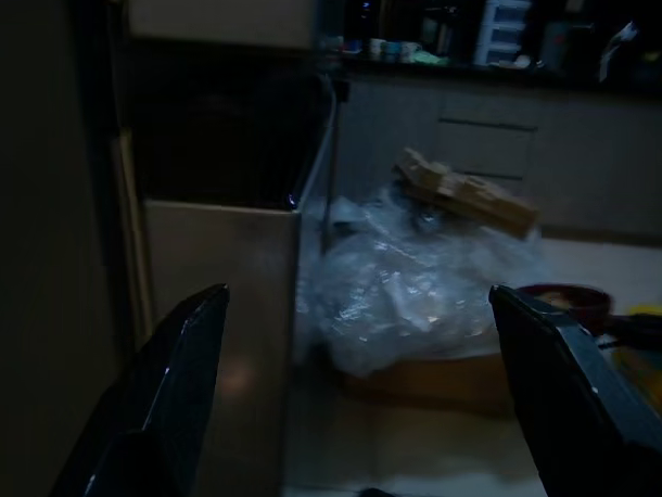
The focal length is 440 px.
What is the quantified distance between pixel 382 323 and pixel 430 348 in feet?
0.456

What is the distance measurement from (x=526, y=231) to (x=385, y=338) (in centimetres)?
45.0

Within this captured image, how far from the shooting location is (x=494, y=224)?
105.1 centimetres

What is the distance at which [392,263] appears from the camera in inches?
39.60

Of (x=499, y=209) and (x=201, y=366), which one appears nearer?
(x=201, y=366)

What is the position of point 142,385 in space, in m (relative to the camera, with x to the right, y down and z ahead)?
(-0.032, 0.023, 0.072)

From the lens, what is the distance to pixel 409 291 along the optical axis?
0.969 metres

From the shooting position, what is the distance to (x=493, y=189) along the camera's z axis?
1059mm

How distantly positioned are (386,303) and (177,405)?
0.880m

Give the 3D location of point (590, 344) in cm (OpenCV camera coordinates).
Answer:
(4.6, 1.7, 7.6)

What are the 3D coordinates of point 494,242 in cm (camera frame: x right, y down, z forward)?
(41.0, -1.5, 109.2)

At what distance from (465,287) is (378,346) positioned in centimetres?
26.6

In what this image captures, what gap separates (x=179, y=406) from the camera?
0.243ft

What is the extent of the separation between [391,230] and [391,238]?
0.022 metres

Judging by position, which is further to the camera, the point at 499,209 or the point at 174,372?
the point at 499,209

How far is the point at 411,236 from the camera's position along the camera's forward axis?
104.7 cm

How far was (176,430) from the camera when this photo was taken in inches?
2.85

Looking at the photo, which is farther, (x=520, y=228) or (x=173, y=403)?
(x=520, y=228)

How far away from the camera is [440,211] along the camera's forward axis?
42.24 inches

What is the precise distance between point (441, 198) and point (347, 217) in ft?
0.751

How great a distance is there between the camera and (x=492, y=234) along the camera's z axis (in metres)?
1.101
